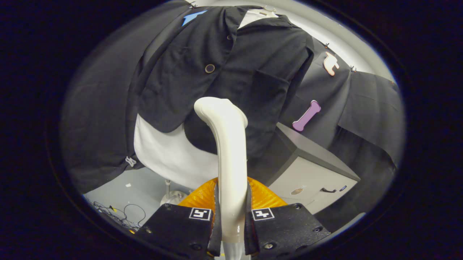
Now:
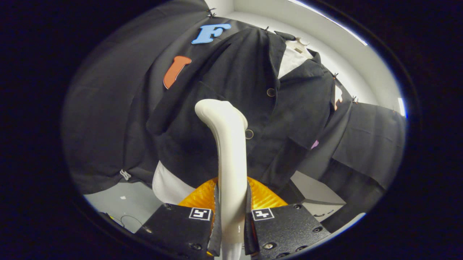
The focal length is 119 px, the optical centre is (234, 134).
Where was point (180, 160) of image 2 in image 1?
[153, 105]
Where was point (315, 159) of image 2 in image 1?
[320, 126]
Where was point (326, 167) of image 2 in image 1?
[334, 137]
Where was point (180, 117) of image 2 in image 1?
[155, 72]
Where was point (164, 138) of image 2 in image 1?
[144, 92]
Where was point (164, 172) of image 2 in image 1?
[142, 122]
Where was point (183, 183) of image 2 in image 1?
[156, 130]
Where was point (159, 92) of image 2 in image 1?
hidden
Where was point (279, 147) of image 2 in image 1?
[245, 80]
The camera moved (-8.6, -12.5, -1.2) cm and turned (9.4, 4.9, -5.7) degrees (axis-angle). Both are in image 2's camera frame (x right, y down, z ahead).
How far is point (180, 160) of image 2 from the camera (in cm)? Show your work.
In image 1: (153, 105)
Lens distortion: too large to triangulate
Estimated depth ≈ 23.1 cm
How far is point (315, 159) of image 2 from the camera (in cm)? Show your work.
In image 1: (320, 126)
Lens distortion: too large to triangulate
Estimated depth ≈ 85.9 cm
